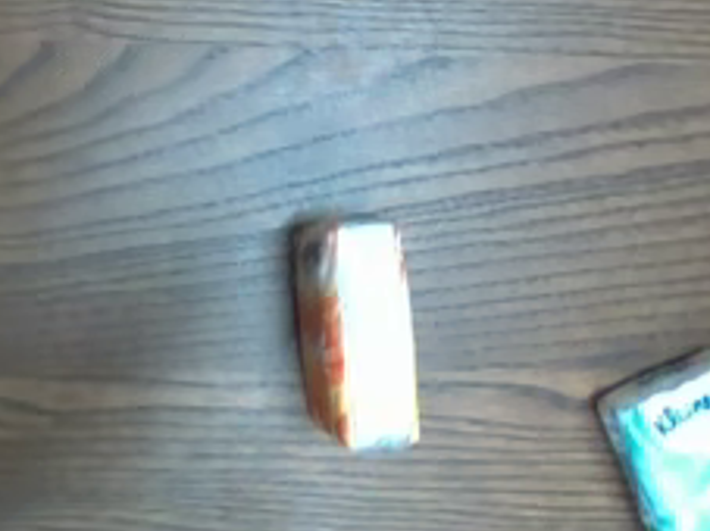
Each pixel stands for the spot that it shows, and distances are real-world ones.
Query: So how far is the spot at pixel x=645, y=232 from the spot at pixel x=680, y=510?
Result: Somewhere around 10.6 centimeters.
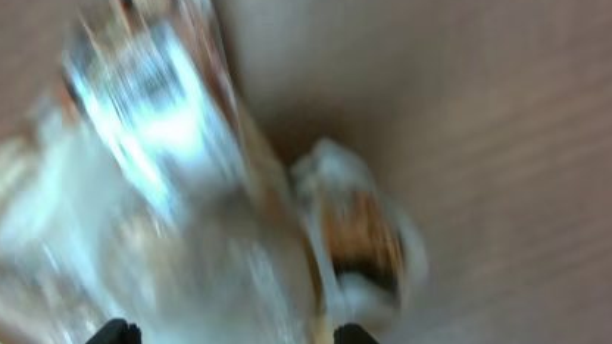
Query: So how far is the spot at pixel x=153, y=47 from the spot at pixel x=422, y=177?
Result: Somewhere around 11.1 centimeters.
